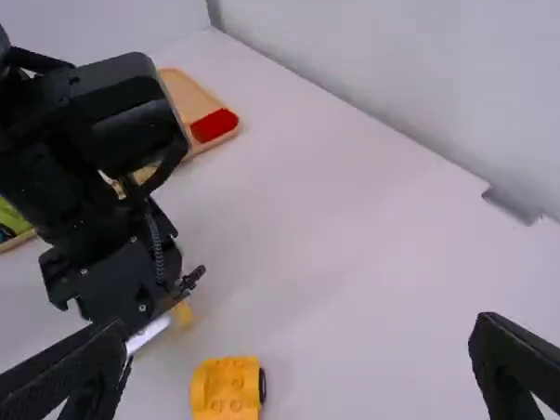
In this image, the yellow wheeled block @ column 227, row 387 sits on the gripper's left.
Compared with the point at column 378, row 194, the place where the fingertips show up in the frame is lower.
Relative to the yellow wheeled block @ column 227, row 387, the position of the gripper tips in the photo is higher.
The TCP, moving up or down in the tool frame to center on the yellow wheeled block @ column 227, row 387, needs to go 8 in down.
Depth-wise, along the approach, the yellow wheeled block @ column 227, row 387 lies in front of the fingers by 5 in.
